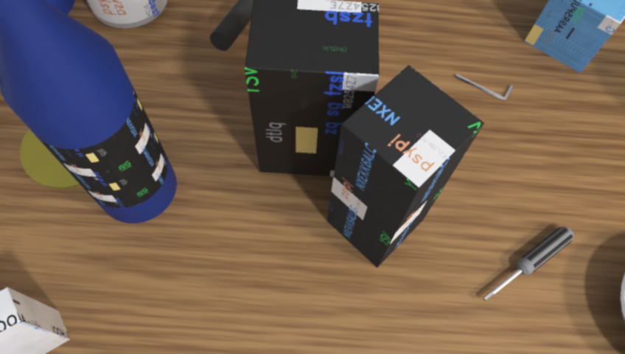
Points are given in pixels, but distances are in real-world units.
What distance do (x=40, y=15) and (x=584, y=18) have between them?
499mm

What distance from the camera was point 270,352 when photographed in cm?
45.1

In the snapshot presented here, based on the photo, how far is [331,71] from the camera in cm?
36.9

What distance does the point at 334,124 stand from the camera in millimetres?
431

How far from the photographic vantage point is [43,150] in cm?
52.3

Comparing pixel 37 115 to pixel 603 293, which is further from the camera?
pixel 603 293

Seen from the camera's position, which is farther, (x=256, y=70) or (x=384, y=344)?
(x=384, y=344)

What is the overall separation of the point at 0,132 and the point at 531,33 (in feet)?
1.904

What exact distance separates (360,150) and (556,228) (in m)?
0.271

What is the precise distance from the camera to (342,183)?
1.334 feet

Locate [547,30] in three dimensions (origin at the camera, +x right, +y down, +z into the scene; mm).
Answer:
(258, -160, 572)

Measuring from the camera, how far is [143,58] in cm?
57.8

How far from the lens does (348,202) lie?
424 millimetres

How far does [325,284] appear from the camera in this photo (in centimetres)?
47.7

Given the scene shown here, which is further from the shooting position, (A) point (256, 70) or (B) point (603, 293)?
(B) point (603, 293)

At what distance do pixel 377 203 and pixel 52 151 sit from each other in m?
0.237

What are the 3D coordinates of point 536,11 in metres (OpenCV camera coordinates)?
(0.268, -0.198, 0.624)
